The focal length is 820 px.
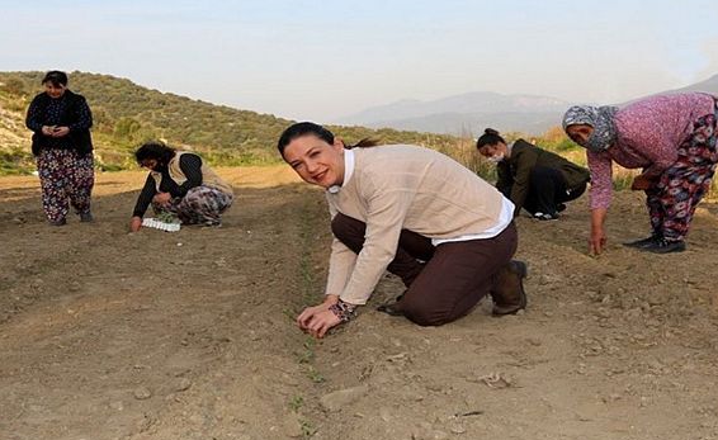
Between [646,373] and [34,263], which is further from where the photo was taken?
[34,263]

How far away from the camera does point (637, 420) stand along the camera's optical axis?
2625mm

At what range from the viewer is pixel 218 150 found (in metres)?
31.8

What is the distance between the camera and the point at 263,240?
256 inches

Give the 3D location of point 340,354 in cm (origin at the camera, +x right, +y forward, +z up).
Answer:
(-8, 340, -55)

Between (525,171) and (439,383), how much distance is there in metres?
3.77

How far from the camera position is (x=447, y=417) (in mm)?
2671

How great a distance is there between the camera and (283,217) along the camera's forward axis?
26.5 ft

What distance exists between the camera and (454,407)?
2749 millimetres

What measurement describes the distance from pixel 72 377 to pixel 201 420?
766mm

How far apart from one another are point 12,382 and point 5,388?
0.07m

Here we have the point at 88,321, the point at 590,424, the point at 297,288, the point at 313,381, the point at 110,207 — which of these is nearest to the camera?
the point at 590,424

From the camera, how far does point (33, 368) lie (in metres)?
3.23

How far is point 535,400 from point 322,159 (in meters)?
1.18

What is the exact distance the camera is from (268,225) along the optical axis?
24.8 feet

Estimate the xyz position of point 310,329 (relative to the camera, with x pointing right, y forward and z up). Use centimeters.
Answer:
(-21, 349, -46)

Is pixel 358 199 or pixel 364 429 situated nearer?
pixel 364 429

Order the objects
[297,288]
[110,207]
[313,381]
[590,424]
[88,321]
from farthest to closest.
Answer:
[110,207] > [297,288] > [88,321] > [313,381] > [590,424]

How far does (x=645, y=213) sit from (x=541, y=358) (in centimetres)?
434

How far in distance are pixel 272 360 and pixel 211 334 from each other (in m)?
0.59

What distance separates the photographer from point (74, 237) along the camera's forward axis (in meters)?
6.46

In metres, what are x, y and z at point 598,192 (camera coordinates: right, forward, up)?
(1.38, 4.77, 0.16)
